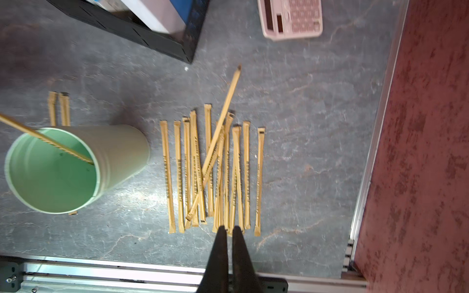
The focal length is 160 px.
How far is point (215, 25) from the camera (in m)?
0.345
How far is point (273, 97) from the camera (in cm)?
37.1
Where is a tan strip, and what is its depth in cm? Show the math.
Pixel: (163, 123)
Edge pixels: (163, 120), (172, 233)
Size in the image = √((172 - 163)² + (233 - 120)²) = 113 px
Real size ≈ 24.2 cm
Depth = focal length · real size / size in the image = 160 · 24.2 / 113 = 34.3 cm
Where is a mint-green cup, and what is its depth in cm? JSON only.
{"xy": [54, 182], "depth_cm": 24.1}
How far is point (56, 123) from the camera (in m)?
0.340
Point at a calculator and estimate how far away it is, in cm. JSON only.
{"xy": [290, 18], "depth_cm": 33.3}
